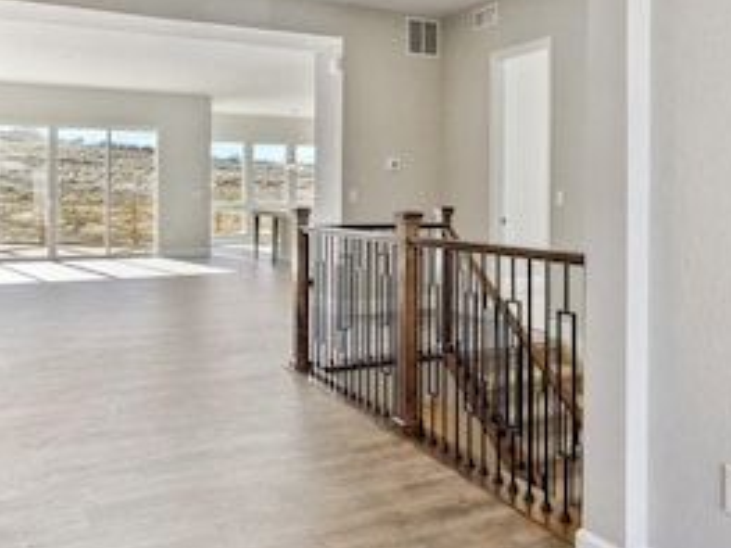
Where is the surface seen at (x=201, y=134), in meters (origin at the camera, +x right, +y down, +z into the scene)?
(-2.79, -2.43, 12.33)

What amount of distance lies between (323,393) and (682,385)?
2.54 meters

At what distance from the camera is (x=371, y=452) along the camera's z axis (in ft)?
10.6

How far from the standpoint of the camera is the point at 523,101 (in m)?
6.56

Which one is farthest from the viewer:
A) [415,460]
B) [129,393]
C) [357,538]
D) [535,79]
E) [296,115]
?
[296,115]

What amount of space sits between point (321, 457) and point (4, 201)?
33.2 ft

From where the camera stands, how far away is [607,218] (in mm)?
1992

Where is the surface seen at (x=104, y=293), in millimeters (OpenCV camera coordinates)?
(-2791, 170, 7934)

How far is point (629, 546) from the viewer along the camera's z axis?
2029 mm

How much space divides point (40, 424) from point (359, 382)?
171cm

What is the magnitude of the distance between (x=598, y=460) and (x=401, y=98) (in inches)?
203

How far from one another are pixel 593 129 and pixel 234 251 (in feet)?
39.0

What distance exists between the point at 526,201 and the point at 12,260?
28.1 feet

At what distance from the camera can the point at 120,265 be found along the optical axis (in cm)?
1076

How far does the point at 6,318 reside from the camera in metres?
6.46

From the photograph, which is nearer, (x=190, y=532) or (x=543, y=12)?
(x=190, y=532)

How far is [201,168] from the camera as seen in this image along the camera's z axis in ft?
40.9

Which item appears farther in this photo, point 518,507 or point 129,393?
point 129,393

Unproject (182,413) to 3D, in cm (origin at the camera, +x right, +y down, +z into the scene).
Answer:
(-91, 68, 376)

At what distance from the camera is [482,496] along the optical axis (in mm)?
2784

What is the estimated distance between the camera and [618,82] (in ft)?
6.26

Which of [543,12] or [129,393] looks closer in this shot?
[129,393]

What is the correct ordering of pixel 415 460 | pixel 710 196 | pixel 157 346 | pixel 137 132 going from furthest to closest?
pixel 137 132
pixel 157 346
pixel 415 460
pixel 710 196
